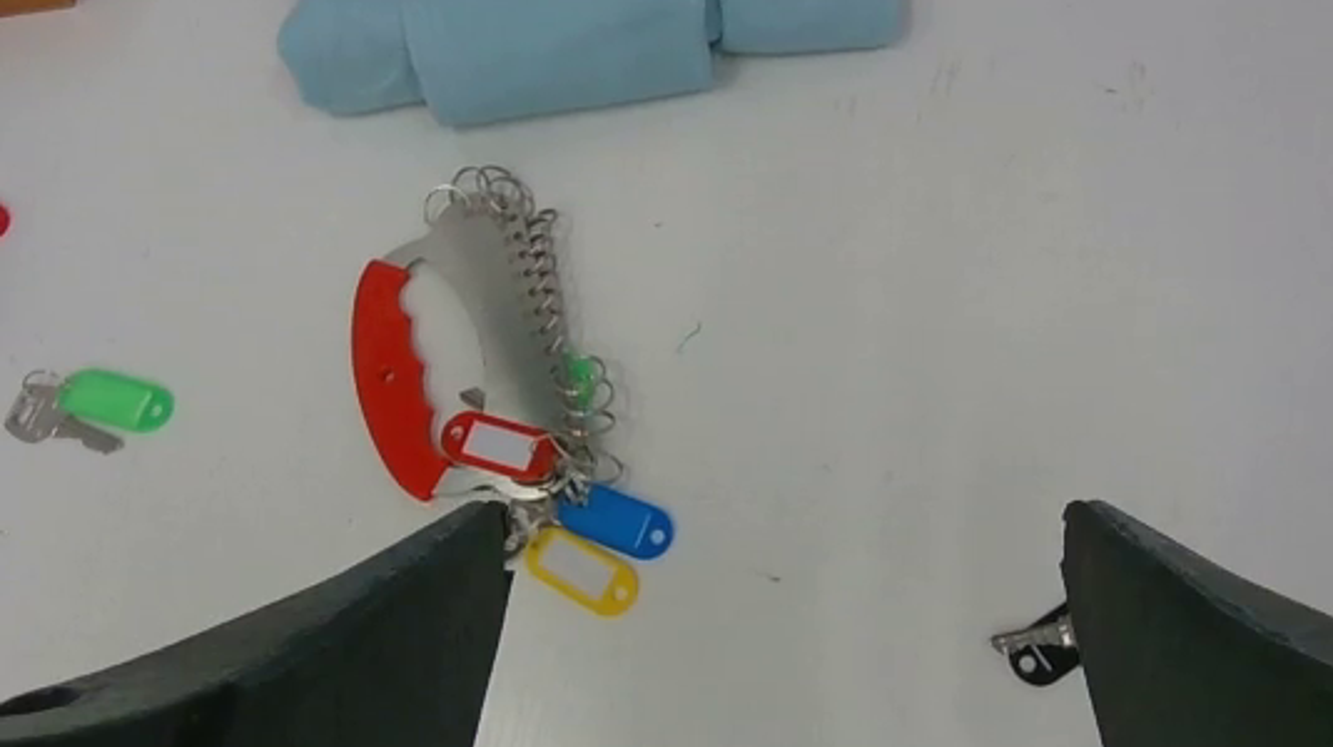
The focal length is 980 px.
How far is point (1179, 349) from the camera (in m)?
0.413
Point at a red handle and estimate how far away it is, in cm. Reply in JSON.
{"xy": [389, 374], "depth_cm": 41.7}
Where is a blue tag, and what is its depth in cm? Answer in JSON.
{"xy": [611, 519], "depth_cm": 38.9}
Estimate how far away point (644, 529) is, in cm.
38.8
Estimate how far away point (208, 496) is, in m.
0.399
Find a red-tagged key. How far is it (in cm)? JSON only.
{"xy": [479, 441], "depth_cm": 40.2}
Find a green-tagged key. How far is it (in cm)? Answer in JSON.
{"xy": [95, 394], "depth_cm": 40.9}
